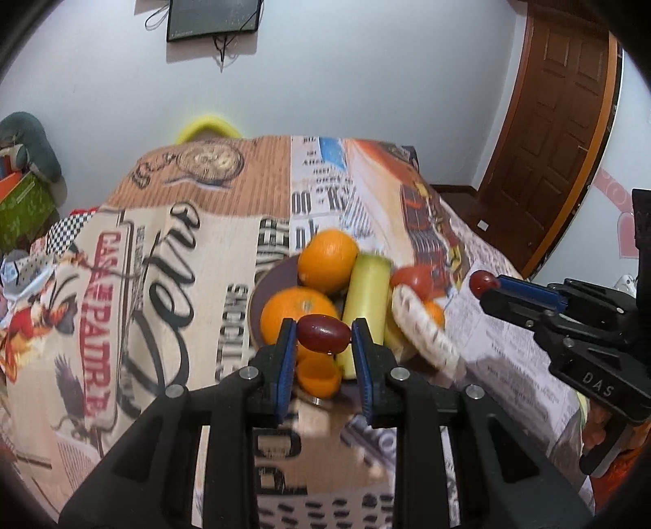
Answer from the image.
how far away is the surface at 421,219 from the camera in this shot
0.397 meters from the camera.
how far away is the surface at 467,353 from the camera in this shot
0.230 meters from the camera.
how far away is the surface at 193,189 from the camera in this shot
0.329 meters from the camera.
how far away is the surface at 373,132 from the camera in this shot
1.308 meters from the camera.
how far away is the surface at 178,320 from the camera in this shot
0.213 meters from the camera.
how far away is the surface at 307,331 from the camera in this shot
0.113 meters from the camera.
